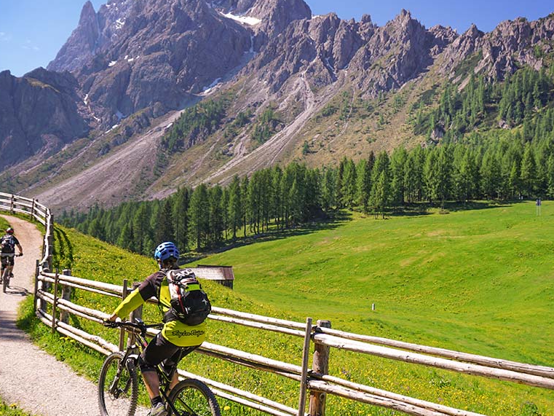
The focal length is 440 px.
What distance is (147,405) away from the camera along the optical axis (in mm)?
9560

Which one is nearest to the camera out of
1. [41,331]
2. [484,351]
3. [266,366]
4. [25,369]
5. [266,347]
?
[266,366]

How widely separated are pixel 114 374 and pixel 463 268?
58965 millimetres

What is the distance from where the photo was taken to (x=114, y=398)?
28.9ft

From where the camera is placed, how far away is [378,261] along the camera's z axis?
230 ft

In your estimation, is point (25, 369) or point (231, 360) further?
point (25, 369)

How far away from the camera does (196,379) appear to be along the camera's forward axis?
7.26 meters

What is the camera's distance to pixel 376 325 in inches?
1423

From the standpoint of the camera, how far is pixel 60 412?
352 inches

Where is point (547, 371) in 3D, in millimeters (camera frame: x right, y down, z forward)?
(3711, 2253, 6494)

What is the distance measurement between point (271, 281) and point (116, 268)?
43.0m

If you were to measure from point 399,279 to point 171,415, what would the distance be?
5816cm

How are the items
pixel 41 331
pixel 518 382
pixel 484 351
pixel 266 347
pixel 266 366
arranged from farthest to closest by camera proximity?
pixel 484 351
pixel 266 347
pixel 41 331
pixel 266 366
pixel 518 382

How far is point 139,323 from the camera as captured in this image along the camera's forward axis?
8.77 m

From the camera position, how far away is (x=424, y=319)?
4405 centimetres

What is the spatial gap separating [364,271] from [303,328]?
6003 cm

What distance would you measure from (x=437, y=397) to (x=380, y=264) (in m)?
53.9

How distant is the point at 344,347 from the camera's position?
789 cm

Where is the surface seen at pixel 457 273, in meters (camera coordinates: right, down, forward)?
(23.57, 8.64, 60.90)

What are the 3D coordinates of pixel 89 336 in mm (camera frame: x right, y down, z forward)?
(-5563, 3794, 12810)

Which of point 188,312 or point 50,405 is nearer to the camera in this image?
point 188,312

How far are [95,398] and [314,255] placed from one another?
71.0 metres

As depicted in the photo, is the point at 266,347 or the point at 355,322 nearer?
the point at 266,347
